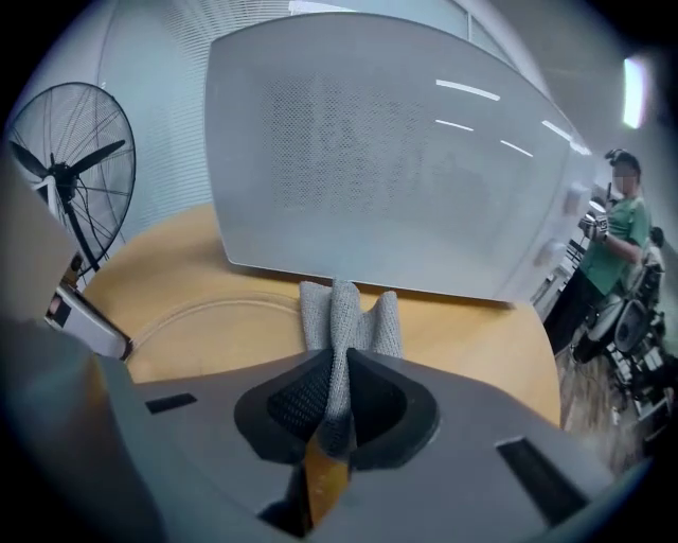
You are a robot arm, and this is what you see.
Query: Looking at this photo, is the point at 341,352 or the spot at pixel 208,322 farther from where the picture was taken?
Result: The spot at pixel 208,322
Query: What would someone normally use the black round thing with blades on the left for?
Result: It is a fan, normally used to blow air around and cool people or a room.
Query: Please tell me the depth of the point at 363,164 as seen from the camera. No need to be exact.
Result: 0.10 metres
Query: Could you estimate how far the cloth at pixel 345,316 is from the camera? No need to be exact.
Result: 0.11 metres
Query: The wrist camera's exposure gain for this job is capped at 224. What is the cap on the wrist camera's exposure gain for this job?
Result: The exposure gain is capped at 224.
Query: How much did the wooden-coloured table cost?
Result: Can't tell its price from a photo.
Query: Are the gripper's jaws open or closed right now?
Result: The gripper is closed, with its jaws pinched together on some grey fabric.
